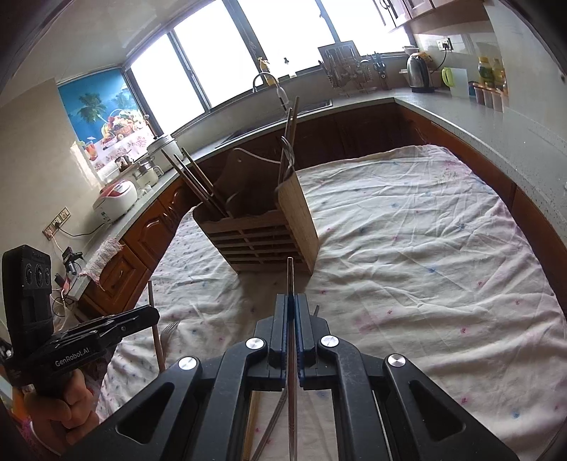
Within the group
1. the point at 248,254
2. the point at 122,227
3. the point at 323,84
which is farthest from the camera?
the point at 323,84

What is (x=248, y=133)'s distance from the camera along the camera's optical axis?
1214mm

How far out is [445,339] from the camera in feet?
0.556

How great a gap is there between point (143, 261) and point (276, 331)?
3.985ft

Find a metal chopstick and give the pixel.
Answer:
(290, 280)

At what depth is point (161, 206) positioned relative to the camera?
116.8 cm

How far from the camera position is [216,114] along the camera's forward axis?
1.612m

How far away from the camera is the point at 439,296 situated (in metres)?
0.208

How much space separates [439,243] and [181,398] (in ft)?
1.067

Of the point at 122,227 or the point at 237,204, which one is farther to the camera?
the point at 122,227

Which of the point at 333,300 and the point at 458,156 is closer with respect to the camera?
the point at 333,300

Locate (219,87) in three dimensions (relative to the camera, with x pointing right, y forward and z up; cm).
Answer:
(-64.4, 158.3, 145.0)

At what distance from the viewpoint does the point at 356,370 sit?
0.062 metres

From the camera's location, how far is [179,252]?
1.715ft

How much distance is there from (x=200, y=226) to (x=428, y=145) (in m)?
0.543

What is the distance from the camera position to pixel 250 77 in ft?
4.908

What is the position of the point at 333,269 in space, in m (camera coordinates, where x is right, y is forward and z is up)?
(0.064, 0.305, -0.037)

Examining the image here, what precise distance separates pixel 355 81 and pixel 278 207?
147.0 centimetres
